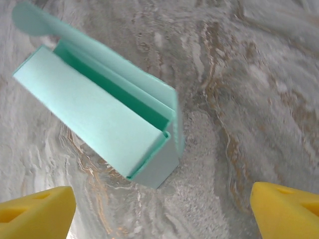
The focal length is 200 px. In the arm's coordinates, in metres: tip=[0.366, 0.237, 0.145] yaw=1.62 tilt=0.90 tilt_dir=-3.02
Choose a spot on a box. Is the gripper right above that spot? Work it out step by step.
Box: pixel (94, 114)
Where the gripper would land: (173, 204)
Gap right in the image ≈ -0.051 m
Gap up in the image ≈ 0.059 m
Image right, in the arm's axes = (cos(yaw), sin(yaw)) = (cos(1.62), sin(1.62)) = (-0.049, 0.999)
Image up, in the arm's axes = (-sin(yaw), cos(yaw)) = (-0.999, -0.049)
Move = gap right × image right + gap up × image up = -0.051 × (-0.049, 0.999) + 0.059 × (-0.999, -0.049) = (-0.056, -0.054) m
New position = tip + move = (0.366, 0.237) + (-0.056, -0.054) = (0.310, 0.183) m
Distance to move = √((-0.056)² + (-0.054)²) = 0.078 m
Lined up (within 0.02 m)? 0.078 ≥ 0.02, so no
